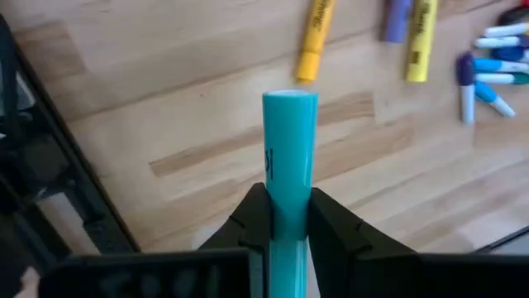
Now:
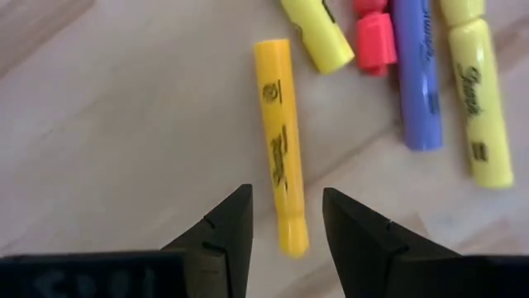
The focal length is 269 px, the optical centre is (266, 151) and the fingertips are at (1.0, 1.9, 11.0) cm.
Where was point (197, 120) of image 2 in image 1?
out of view
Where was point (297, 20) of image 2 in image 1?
out of view
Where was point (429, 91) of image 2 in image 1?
[407, 5]
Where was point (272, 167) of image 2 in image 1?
[315, 11]
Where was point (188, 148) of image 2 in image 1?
out of view
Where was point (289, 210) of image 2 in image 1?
[314, 47]
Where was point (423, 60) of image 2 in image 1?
out of view
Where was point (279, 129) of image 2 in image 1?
out of view
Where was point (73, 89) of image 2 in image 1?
out of view
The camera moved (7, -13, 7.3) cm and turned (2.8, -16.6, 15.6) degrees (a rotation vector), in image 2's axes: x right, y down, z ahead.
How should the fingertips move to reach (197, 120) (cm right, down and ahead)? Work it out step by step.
Same point in image 1: out of view, so can't triangulate
Estimated depth: about 14.5 cm
Right of the camera = (x - centre x) * depth / focal length = (197 - 266) * 14.5 / 269 = -3.7 cm
Down from the camera = (y - centre y) * depth / focal length = (120 - 151) * 14.5 / 269 = -1.7 cm
Offset = (right, down, depth) - fingertips = (-3.7, -1.7, 14.5) - (1.0, 1.9, 11.0) = (-4.7, -3.6, 3.5) cm
Between the fingers? no
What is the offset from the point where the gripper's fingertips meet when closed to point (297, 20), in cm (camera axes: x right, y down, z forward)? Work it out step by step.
Same point in image 1: out of view, so can't triangulate
Estimated depth: about 12.3 cm
Right of the camera = (x - centre x) * depth / focal length = (297 - 266) * 12.3 / 269 = 1.4 cm
Down from the camera = (y - centre y) * depth / focal length = (20 - 151) * 12.3 / 269 = -6.0 cm
Offset = (right, down, depth) - fingertips = (1.4, -6.0, 12.3) - (1.0, 1.9, 11.0) = (0.4, -7.9, 1.3) cm
Between the fingers? no
